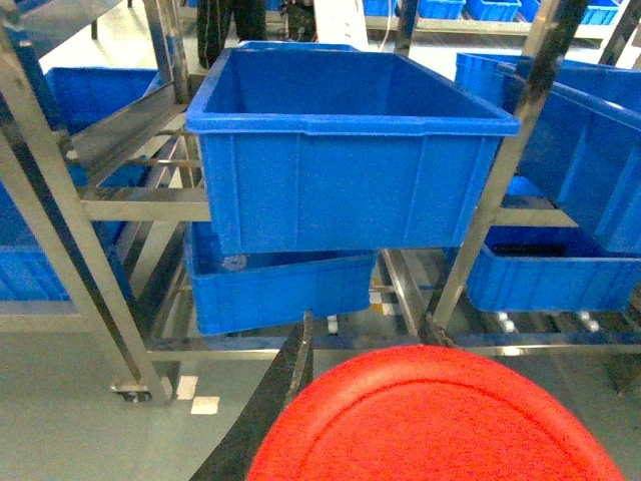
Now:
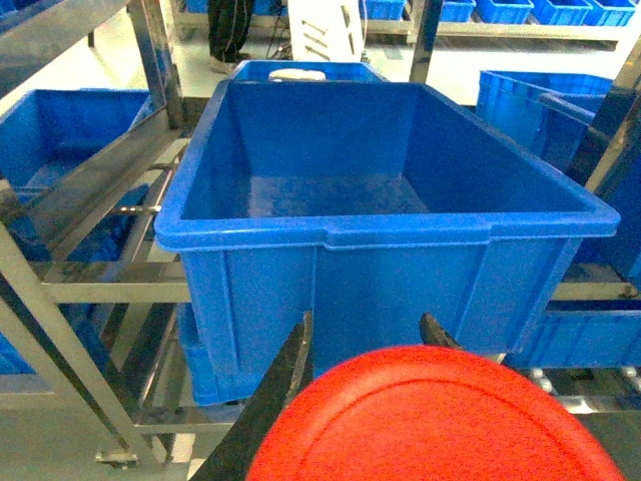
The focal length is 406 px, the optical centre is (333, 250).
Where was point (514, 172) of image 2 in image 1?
[457, 107]
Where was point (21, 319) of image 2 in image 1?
[61, 235]
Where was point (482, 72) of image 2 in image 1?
[458, 54]
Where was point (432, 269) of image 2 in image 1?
[384, 159]
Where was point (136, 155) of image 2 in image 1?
[148, 120]
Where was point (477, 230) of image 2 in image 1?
[413, 125]
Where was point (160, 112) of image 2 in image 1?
[168, 86]
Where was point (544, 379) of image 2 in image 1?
[508, 320]
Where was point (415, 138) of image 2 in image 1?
[391, 100]
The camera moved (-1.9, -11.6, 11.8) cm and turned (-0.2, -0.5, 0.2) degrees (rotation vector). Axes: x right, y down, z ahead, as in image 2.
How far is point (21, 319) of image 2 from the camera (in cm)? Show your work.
In image 1: (61, 235)
Lens distortion: small
With the camera's turn undone = (61, 235) rotated by (0.2, 0.5, -0.2) degrees = (66, 235)
Disparity in y = 235 - 319 = -84 px
Pixels from centre = 235 - 250 = -15 px
Depth = (focal length * move down - pixels from centre * move ahead) / disparity = (406 * (-11.6) - (-15) * 11.8) / (-84) = (-4709.6 - (-177)) / (-84) = -4532.6 / (-84) = 54.0 cm
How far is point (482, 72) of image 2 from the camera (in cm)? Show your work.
In image 1: (458, 54)
Lens distortion: small
With the camera's turn undone = (458, 54) rotated by (0.2, 0.5, -0.2) degrees = (461, 51)
Disparity in x = 461 - 482 = -21 px
Pixels from centre = 461 - 333 = 128 px
Depth = (focal length * move right - pixels from centre * move ahead) / disparity = (406 * (-1.9) - 128 * 11.8) / (-21) = (-771.4 - 1510.4) / (-21) = -2281.8 / (-21) = 108.7 cm
